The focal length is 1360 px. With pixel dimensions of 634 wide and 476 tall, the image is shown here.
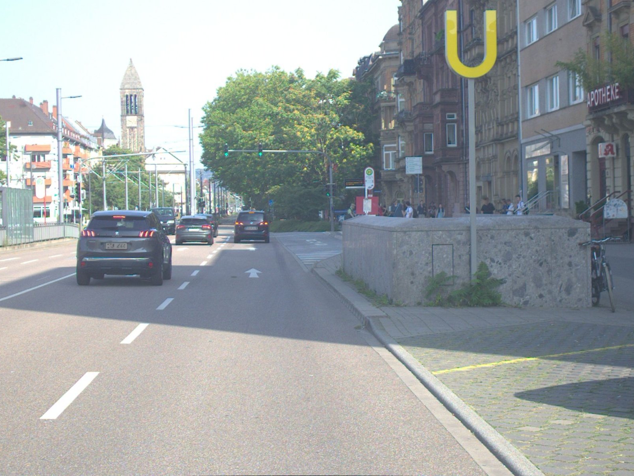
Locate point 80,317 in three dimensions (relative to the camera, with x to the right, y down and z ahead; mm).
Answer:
(-3428, 1142, 19636)

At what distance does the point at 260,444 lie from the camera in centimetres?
895

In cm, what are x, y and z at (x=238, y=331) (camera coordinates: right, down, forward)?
(-101, 119, 1755)

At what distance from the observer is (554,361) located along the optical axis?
13613 mm

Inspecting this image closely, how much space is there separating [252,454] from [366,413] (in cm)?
196

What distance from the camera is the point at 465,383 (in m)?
12.0

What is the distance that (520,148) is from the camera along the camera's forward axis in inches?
2737

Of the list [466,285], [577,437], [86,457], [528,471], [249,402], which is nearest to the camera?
[528,471]

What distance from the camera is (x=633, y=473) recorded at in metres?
7.83

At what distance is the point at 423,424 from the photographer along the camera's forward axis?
9.90m

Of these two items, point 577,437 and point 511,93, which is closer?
point 577,437

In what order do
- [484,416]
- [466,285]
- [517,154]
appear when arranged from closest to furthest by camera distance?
[484,416], [466,285], [517,154]

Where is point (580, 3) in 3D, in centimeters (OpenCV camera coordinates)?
(1097, -968, 5666)

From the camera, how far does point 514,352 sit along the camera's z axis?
1454cm

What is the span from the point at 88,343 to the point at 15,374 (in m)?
3.24

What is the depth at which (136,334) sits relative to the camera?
1706cm

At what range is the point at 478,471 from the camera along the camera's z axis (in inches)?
316

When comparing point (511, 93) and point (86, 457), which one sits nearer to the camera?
point (86, 457)

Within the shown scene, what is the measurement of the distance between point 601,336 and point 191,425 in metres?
8.15

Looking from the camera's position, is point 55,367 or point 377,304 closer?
point 55,367

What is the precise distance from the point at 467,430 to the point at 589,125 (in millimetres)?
46955

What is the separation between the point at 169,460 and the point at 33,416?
2.14m

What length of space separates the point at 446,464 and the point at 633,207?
3991 centimetres
